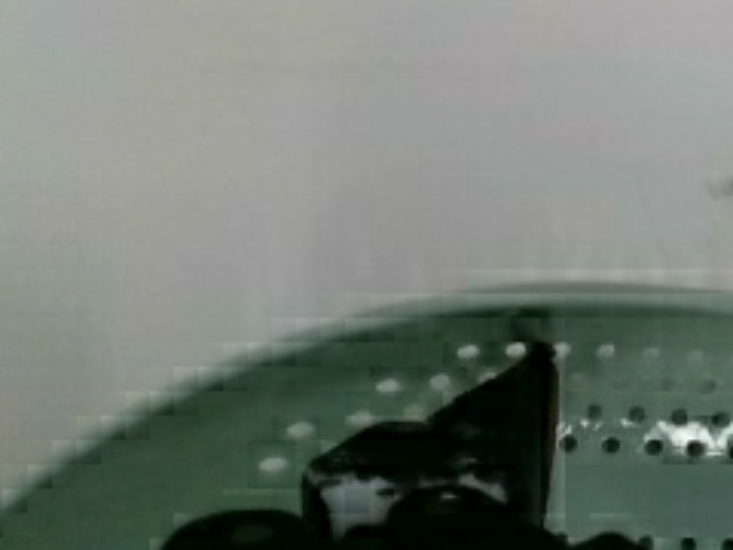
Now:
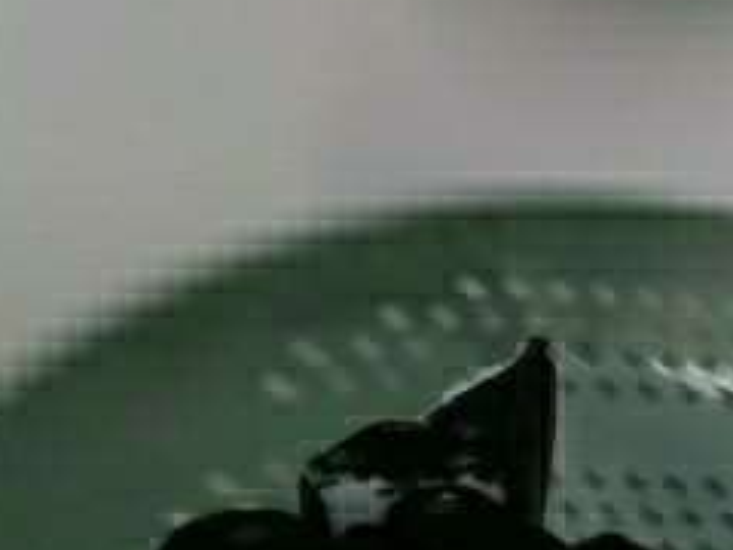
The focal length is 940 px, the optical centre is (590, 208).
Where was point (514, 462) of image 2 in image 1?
on the gripper
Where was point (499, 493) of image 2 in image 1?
on the gripper
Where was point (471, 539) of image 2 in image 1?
on the gripper
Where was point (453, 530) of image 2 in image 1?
on the gripper
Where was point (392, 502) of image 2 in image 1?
on the gripper
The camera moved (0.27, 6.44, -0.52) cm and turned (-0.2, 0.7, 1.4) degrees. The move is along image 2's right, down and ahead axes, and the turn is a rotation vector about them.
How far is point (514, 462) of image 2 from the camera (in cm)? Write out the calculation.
Match in image 1: it moves with the camera, so can't triangulate
Depth ≈ 11.7 cm
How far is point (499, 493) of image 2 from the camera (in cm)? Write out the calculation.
Match in image 1: it moves with the camera, so can't triangulate
Depth ≈ 10.9 cm
